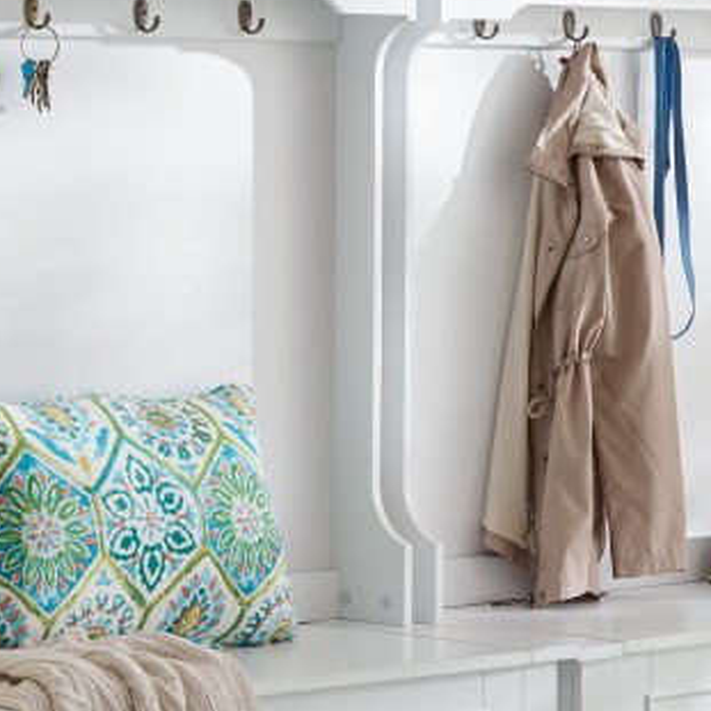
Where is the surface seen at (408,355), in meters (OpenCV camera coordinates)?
(0.08, 0.00, 4.52)

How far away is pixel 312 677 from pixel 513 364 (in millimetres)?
919

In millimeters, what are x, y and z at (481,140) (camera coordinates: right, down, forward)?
(203, -346, 4763)

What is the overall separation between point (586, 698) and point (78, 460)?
833 mm

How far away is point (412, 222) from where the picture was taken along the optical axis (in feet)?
15.1

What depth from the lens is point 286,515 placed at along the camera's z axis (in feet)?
14.9

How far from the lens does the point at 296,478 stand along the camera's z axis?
4.58 m

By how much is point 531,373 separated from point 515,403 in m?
0.06

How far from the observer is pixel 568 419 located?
471 cm

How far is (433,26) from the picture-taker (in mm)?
4463

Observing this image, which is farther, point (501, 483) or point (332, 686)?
point (501, 483)

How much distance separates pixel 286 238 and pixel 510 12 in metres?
0.49

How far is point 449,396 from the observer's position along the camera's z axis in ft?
15.6

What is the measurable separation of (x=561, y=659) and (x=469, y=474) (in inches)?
22.1

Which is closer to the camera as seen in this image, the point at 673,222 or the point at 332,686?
the point at 332,686

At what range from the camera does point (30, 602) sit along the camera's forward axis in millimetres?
3979

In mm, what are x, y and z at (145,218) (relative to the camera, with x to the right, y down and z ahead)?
(-311, -203, 4390)

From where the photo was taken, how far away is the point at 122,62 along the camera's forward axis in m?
4.33

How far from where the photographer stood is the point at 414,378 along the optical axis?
4703mm

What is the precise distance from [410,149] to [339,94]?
14 centimetres
